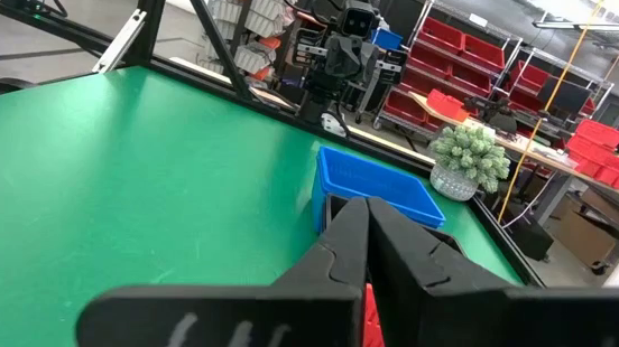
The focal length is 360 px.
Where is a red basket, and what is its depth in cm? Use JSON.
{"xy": [482, 53], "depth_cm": 422.6}
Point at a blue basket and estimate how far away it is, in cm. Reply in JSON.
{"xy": [351, 176], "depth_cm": 49.2}
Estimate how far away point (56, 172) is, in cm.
33.6
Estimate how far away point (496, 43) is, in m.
4.47
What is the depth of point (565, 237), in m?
3.34
